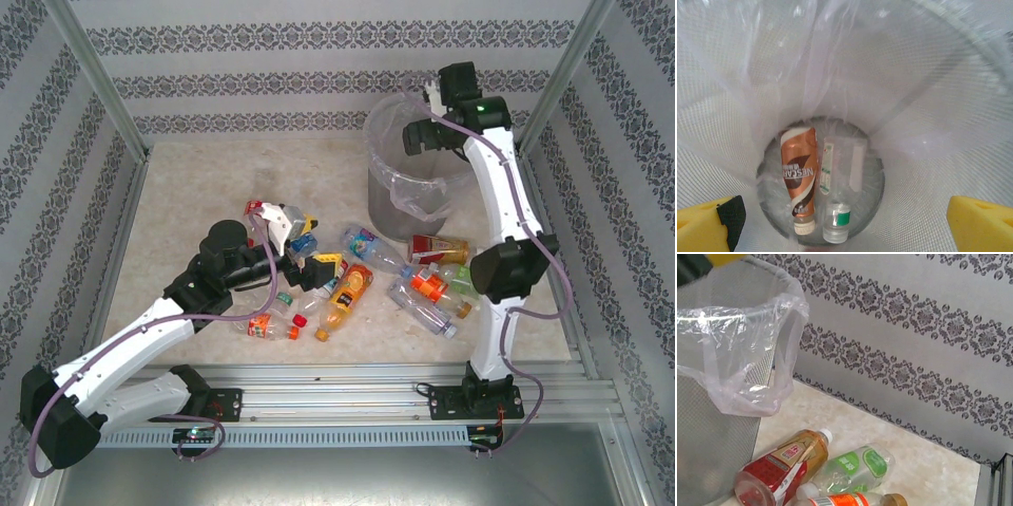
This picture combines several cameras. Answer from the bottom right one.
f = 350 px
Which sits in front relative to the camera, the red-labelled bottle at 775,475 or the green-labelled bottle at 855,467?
The red-labelled bottle sits closer.

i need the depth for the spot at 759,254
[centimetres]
The spot at 759,254 sits about 78.3 centimetres away.

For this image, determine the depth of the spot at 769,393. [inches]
I'd estimate 13.8 inches.

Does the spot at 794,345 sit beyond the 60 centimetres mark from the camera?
Nope.

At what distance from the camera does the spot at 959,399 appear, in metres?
Somewhere near 0.717 metres.

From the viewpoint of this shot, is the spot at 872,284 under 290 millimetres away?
Nope.

